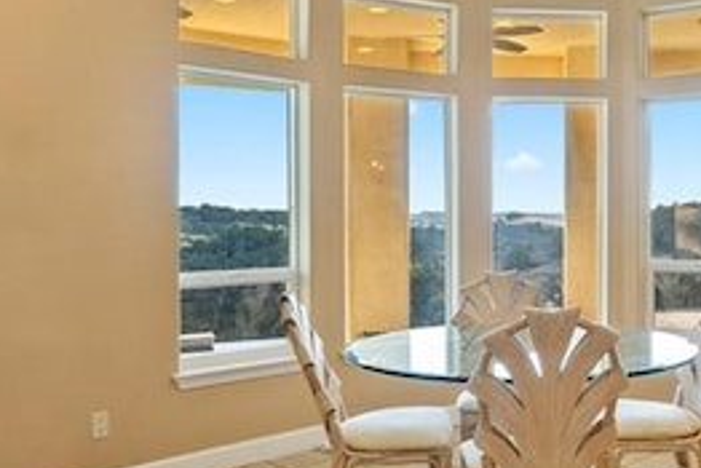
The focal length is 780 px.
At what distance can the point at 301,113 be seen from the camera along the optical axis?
4.41 meters

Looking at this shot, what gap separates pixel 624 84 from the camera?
15.5 feet

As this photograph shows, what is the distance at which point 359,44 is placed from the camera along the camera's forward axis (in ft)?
15.2

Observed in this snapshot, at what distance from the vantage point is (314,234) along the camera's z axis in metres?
4.37

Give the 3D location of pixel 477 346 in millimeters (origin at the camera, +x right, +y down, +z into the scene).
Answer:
(545, 473, 3217)

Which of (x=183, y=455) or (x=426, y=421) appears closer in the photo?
(x=426, y=421)

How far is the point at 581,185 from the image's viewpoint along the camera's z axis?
16.0 ft

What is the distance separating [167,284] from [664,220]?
295 cm

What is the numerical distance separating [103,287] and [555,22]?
308 centimetres

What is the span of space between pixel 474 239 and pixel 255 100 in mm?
1491

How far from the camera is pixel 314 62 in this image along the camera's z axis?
438 cm

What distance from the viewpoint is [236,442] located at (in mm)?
4125

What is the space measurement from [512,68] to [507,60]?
6 cm

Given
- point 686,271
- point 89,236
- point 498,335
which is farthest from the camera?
point 686,271

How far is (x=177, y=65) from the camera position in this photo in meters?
4.00

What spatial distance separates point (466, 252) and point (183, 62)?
189 centimetres

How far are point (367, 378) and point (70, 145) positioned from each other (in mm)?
1990

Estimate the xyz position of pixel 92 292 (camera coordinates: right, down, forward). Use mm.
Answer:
(-1105, 269, 3736)

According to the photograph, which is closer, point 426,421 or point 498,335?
point 498,335

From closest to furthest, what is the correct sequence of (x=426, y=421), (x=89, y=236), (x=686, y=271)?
(x=426, y=421), (x=89, y=236), (x=686, y=271)

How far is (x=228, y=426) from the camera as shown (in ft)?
13.5

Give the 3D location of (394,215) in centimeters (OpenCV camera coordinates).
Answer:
(29, -11, 472)
